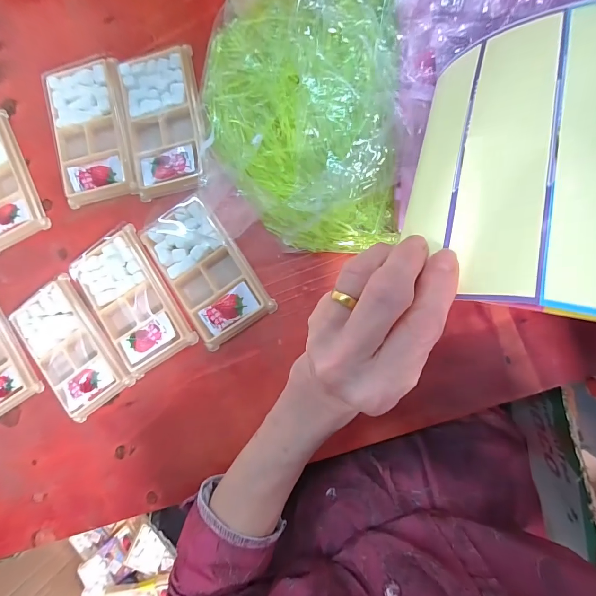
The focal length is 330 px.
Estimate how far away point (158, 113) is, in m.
0.32
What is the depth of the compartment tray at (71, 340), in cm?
34.1
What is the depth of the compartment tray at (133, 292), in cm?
33.4
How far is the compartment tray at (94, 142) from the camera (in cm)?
33.7
